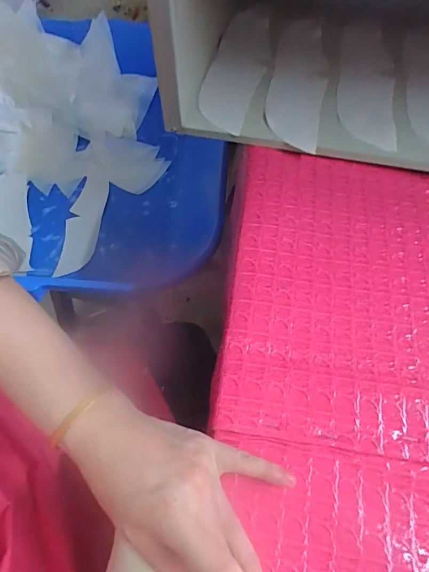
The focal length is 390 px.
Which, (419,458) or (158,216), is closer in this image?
(419,458)

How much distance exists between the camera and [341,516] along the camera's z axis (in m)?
0.247

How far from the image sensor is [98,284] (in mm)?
477

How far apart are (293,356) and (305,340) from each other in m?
0.017

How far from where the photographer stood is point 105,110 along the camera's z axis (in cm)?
85.6

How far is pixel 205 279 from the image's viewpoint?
3.812ft

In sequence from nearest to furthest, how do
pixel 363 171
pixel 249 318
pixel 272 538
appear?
pixel 272 538, pixel 249 318, pixel 363 171

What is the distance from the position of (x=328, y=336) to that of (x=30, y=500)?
30.9 cm

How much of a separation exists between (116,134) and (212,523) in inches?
32.69

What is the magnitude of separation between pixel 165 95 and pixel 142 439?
82.2 centimetres

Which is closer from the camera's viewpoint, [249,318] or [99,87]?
[249,318]

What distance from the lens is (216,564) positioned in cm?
19.4

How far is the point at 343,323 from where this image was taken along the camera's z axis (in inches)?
12.31

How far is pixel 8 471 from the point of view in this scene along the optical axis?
36.6 cm

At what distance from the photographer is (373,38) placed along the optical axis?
480mm

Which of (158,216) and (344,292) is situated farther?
(158,216)

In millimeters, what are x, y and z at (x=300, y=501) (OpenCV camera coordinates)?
(55, 139, 252)

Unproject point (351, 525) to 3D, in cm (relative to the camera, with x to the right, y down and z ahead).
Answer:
(8.6, 15.0, 24.5)

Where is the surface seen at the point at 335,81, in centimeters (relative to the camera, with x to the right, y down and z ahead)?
(13.9, -23.5, 44.9)

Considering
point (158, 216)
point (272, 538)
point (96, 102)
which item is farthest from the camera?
point (96, 102)

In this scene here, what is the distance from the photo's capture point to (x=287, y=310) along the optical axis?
1.032ft

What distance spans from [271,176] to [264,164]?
0.058 ft

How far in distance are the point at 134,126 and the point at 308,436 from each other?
2.619 ft
